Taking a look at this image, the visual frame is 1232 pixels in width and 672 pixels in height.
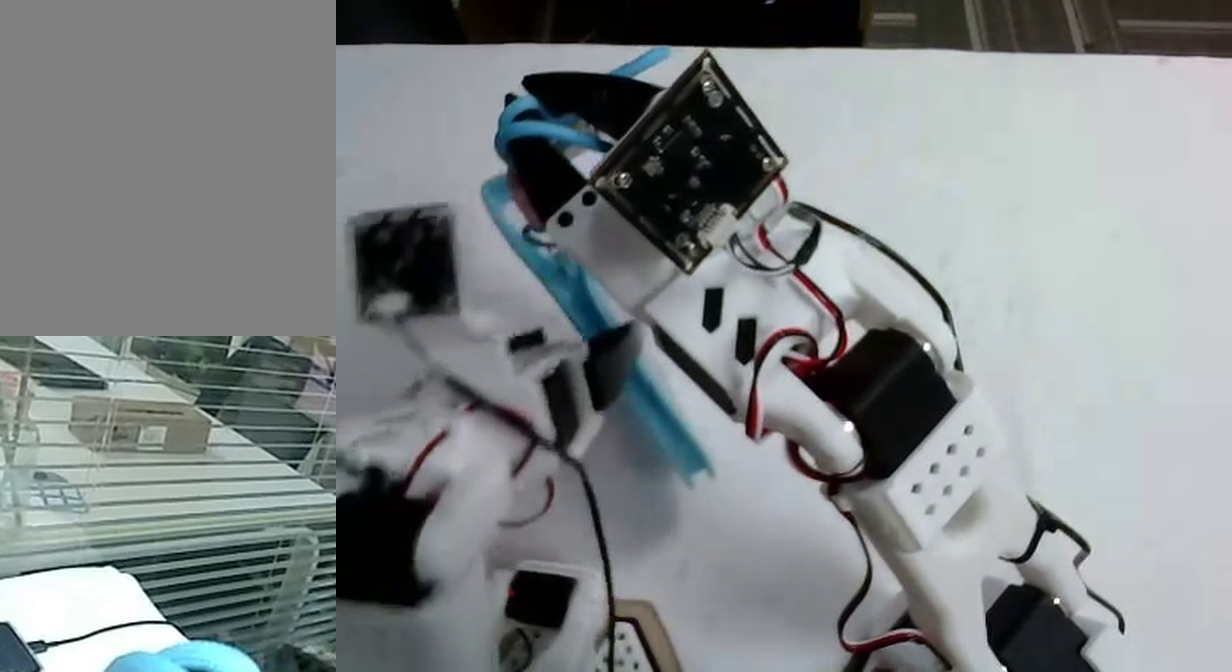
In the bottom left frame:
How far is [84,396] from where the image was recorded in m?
0.840

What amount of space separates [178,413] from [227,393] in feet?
0.226

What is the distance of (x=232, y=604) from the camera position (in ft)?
3.665

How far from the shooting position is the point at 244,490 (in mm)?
1032

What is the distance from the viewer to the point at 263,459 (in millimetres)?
1017

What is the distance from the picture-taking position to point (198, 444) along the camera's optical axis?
0.956 m

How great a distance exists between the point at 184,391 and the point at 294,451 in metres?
0.210

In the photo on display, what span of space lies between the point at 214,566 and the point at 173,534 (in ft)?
0.312

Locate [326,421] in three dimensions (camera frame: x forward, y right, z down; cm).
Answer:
(104.4, 21.6, -11.4)

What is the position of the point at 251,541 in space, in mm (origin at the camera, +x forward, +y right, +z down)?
(1078, 116, 52)

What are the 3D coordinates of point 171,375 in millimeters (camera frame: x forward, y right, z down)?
(883, 5, -143)

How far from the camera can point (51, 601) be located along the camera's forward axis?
30.79 inches

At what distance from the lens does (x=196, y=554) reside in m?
1.036

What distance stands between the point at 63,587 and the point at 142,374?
246 mm

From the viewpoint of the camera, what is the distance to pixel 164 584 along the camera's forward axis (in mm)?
1026

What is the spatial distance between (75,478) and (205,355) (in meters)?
0.202

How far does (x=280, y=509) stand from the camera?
3.543 ft

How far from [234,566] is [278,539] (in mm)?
79
